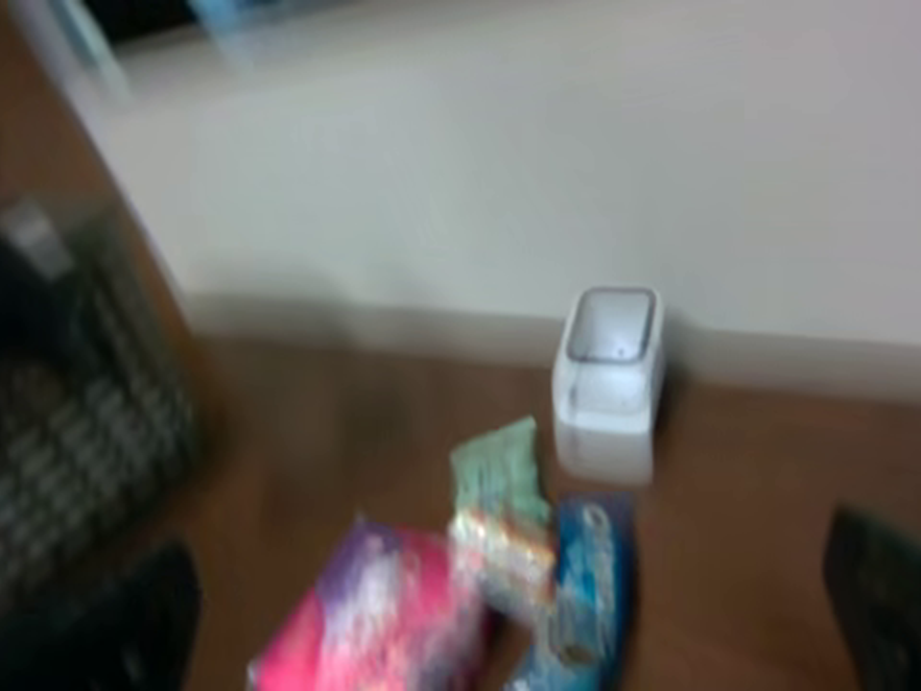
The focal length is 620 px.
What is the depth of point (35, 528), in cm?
53.7
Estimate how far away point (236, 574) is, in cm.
52.3
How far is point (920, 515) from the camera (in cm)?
42.0
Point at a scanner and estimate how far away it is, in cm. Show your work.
Pixel: (613, 375)
Endpoints: (596, 478), (618, 287)
Span in the image = sqrt((618 - 596)^2 + (478 - 287)^2) = 192 px
Real span ≈ 17.2 cm
Depth = focal length * real span / span in the image = 620 * 17.2 / 192 = 55.5 cm
